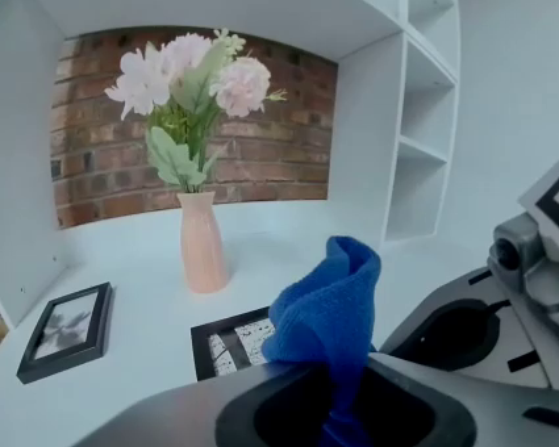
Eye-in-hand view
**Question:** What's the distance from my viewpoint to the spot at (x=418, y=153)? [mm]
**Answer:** About 427 mm

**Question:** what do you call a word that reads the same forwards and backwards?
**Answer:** a palindrome

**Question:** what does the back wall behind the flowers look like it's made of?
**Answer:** reddish-brown brick

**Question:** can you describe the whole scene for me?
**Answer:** a robot gripper is holding a bunched-up cloth over a white surface. behind it there's a vase of pale pink flowers, with black frames lying nearby. white shelving stands on the right, and there's brick at the back.

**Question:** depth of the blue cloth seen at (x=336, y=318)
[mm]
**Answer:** About 74 mm

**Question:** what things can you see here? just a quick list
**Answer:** vase of flowers, two black frames, blue cloth, shelves, gripper

